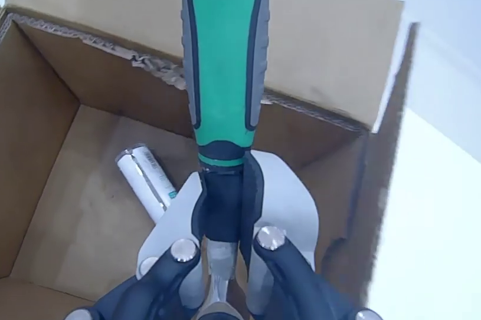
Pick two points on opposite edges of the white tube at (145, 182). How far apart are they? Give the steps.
Physical size ≈ 4.0 cm
Endpoints: (132, 191), (164, 171)
Size in the image = sqrt((164 - 132)^2 + (191 - 171)^2) = 38 px
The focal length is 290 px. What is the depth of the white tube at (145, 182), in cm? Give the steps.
Depth = focal length * physical size / size in the image = 290 * 4.0 / 38 = 30.5 cm
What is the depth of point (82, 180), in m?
0.337
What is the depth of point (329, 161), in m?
0.283
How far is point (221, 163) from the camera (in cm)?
10.9
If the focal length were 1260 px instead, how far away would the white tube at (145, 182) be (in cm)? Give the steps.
Depth = focal length * physical size / size in the image = 1260 * 4.0 / 38 = 132.6 cm
